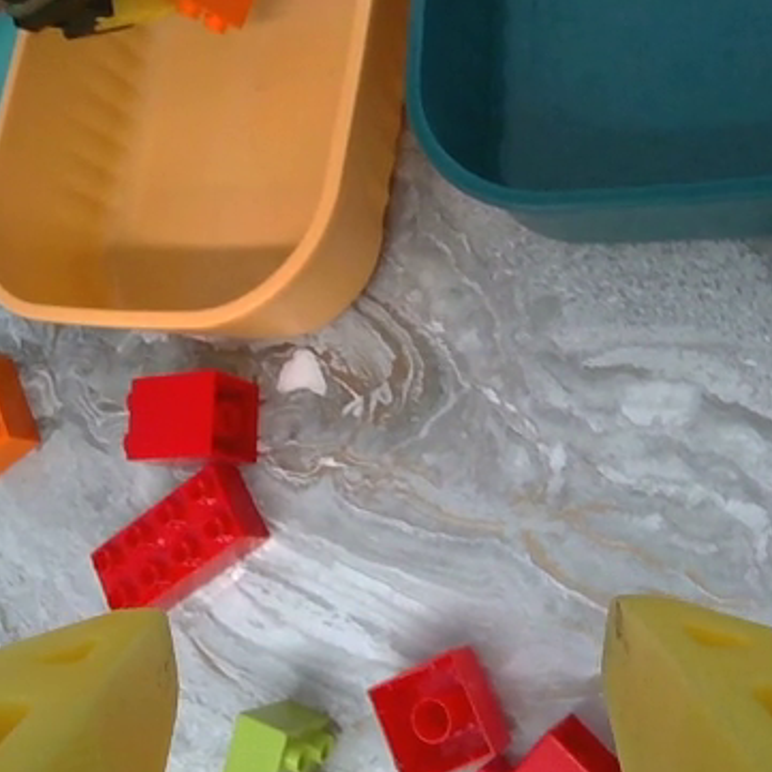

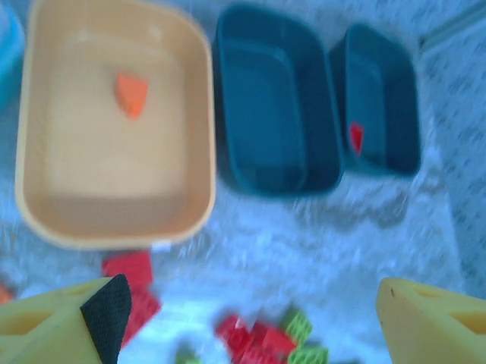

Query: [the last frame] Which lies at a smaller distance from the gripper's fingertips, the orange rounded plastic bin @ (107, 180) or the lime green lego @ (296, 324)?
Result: The orange rounded plastic bin.
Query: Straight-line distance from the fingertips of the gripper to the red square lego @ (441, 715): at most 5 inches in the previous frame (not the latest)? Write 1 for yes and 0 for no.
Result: 0
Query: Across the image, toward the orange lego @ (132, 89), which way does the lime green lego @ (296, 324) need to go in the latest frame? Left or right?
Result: Left.
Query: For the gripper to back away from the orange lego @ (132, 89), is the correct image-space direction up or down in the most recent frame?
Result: Down.
